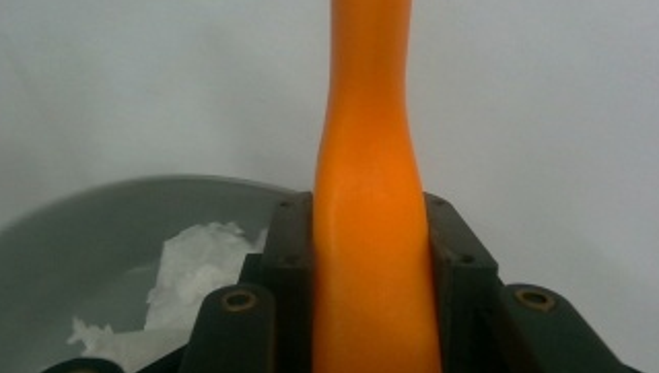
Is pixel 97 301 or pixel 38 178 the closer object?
pixel 97 301

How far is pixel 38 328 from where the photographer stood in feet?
0.58

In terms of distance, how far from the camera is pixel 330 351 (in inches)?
2.88

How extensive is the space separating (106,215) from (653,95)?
0.23 meters

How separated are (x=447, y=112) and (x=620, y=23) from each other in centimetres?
8.3

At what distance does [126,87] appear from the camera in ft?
0.75

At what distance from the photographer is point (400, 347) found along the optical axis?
0.07 m

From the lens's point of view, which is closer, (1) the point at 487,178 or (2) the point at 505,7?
(1) the point at 487,178

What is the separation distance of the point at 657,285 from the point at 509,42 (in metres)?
0.11

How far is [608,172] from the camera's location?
0.539 feet

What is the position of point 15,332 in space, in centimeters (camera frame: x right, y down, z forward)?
(-12.8, 6.0, 17.6)

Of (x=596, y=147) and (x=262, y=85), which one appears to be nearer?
(x=596, y=147)

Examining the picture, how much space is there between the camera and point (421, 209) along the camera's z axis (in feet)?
0.30

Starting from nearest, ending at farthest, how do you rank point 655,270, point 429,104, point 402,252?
point 402,252 → point 655,270 → point 429,104

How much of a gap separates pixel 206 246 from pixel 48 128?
0.12 metres

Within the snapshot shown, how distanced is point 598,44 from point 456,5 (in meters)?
0.06

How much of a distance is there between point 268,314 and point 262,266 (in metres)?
0.01

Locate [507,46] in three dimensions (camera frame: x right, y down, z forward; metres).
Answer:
(0.077, -0.061, 0.198)

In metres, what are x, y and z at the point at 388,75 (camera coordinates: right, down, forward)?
(0.013, -0.024, 0.098)

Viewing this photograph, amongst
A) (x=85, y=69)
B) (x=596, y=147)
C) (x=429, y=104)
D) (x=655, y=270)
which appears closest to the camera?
(x=655, y=270)

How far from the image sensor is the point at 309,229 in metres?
0.09

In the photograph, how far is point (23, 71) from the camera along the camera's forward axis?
24.9 cm

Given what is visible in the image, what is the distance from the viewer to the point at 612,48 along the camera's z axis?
18.8 centimetres
